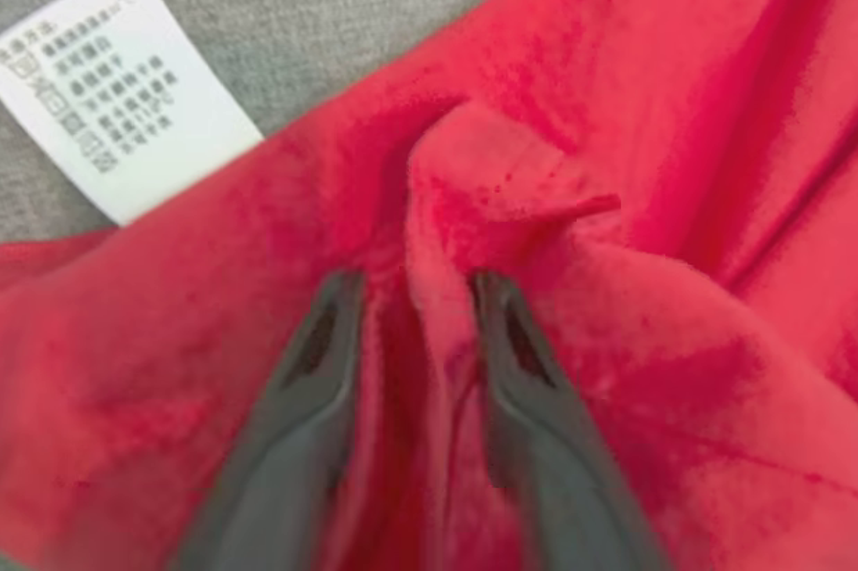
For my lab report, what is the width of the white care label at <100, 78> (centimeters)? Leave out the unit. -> 2.7
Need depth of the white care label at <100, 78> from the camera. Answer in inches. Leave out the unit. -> 3.9
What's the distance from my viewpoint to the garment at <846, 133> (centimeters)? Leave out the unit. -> 13.1
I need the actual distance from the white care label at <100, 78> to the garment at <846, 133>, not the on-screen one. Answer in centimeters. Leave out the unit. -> 13.4
